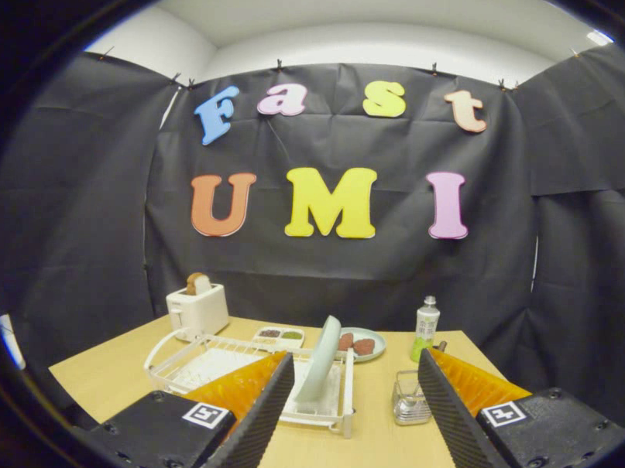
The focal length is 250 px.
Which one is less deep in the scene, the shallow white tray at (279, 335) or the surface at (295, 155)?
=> The shallow white tray at (279, 335) is the nearer one.
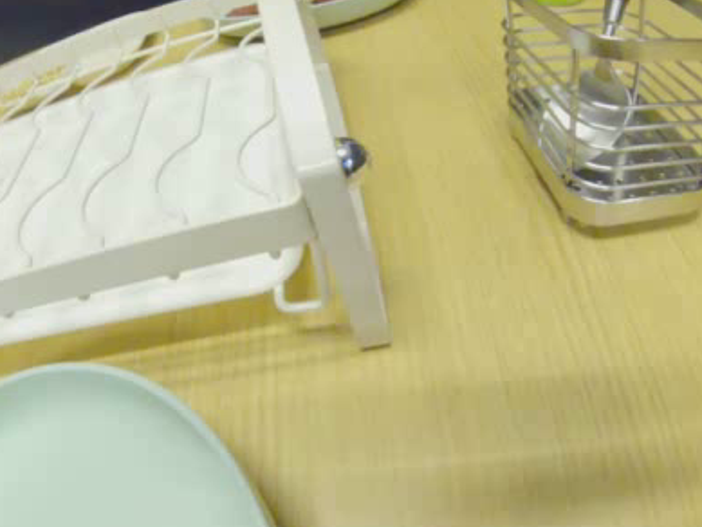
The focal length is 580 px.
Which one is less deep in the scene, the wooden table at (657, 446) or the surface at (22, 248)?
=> The wooden table at (657, 446) is the nearer one.
